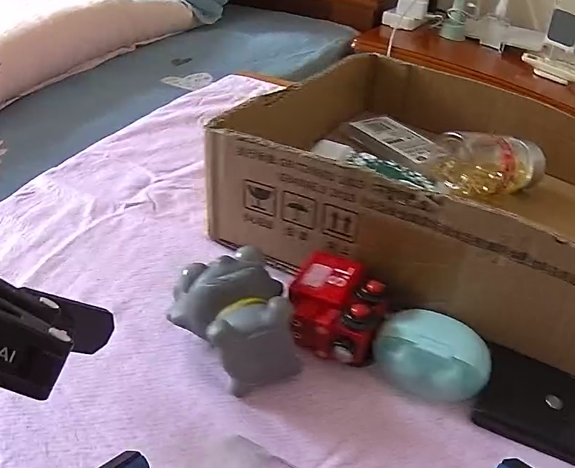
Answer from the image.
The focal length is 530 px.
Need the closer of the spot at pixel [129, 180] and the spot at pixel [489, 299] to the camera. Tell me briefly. Going with the spot at pixel [489, 299].
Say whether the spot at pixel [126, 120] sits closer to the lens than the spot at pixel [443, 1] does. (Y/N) Y
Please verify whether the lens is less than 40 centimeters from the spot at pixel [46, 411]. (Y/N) Y
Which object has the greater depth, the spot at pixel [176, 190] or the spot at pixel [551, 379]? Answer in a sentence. The spot at pixel [176, 190] is the farther one.
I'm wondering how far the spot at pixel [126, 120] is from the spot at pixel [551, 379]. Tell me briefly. Roughly 59.8 centimeters in a straight line.
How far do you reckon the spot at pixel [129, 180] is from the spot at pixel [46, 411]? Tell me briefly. Around 20.6 centimeters.
